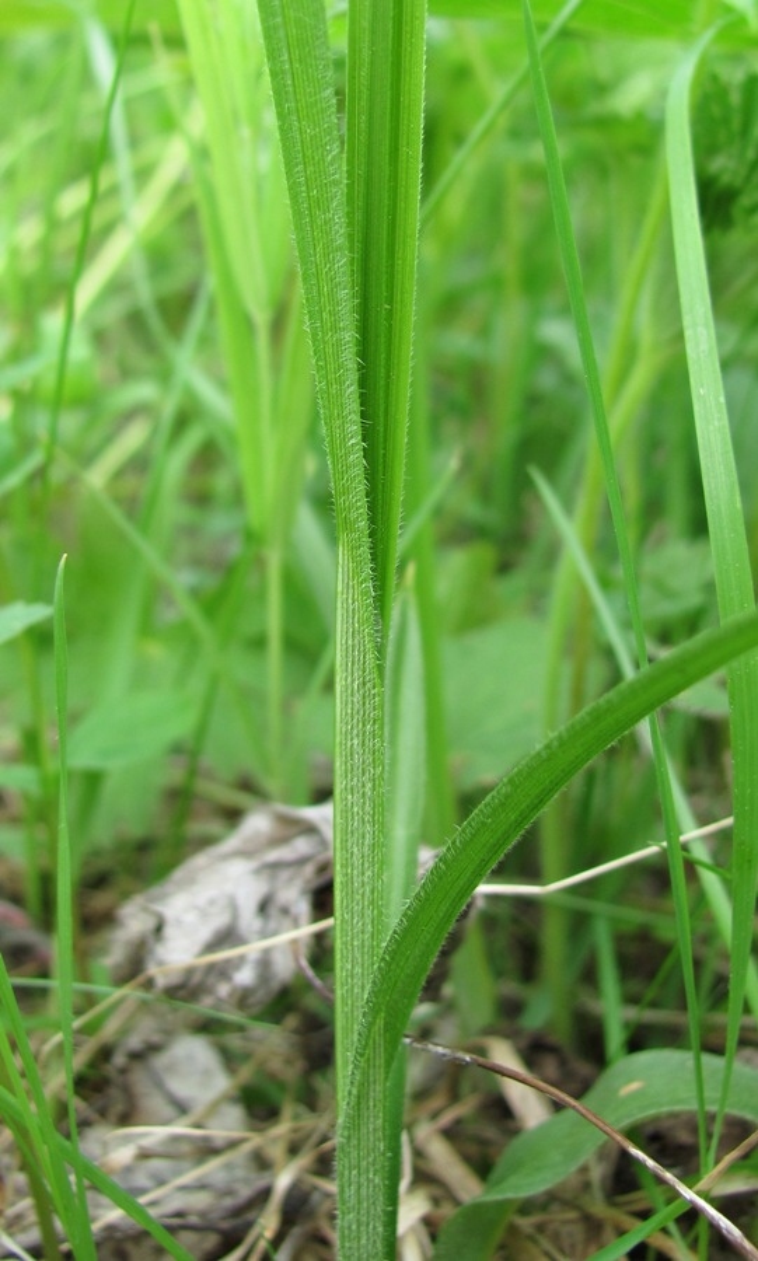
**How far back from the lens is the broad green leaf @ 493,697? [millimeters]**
approx. 235 mm

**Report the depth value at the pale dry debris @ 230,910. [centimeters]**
approx. 19.3 cm

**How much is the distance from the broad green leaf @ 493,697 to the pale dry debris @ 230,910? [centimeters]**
approx. 5.7 cm

